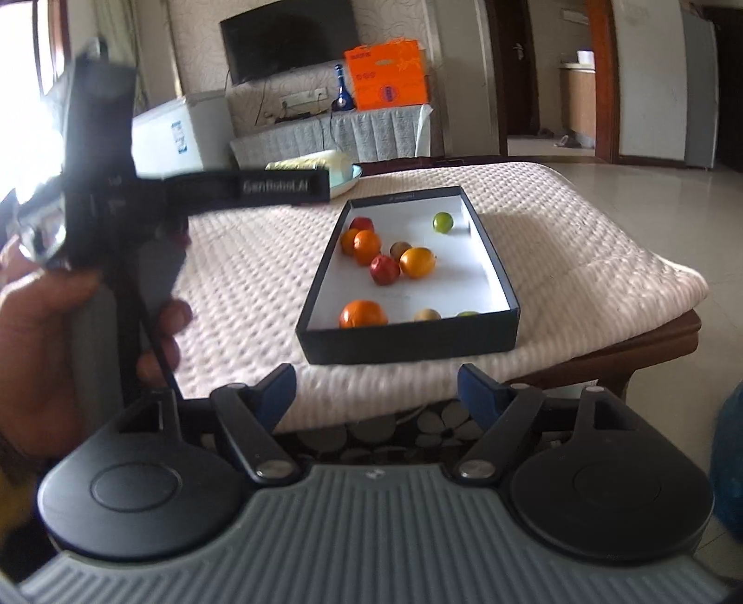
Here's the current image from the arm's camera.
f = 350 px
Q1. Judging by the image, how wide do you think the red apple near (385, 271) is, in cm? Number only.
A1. 3.2

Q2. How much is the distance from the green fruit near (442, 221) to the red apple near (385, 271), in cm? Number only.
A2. 13.2

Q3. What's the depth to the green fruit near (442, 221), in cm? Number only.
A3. 43.5

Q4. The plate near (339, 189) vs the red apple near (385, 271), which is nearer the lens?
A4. red apple

